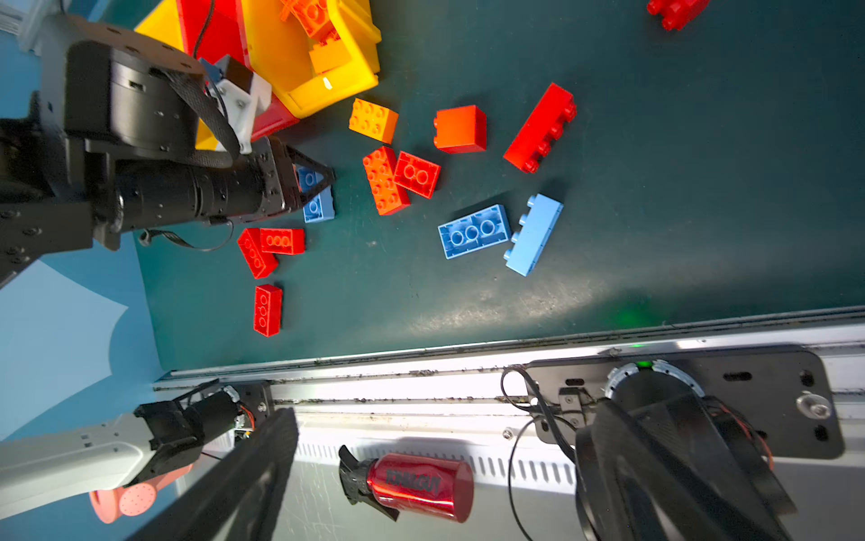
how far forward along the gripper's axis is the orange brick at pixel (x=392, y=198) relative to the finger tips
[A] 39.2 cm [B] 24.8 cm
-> B
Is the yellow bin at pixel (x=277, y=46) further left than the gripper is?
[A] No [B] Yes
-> B
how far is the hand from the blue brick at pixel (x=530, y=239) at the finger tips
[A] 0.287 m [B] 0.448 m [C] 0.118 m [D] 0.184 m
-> D
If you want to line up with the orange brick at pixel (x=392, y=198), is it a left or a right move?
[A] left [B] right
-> A
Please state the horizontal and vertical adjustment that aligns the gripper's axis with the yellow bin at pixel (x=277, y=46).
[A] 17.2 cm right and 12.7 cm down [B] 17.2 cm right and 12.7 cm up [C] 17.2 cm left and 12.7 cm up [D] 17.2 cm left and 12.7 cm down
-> C
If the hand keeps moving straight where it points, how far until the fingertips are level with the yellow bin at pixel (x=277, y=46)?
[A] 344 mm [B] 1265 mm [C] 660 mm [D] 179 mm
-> A
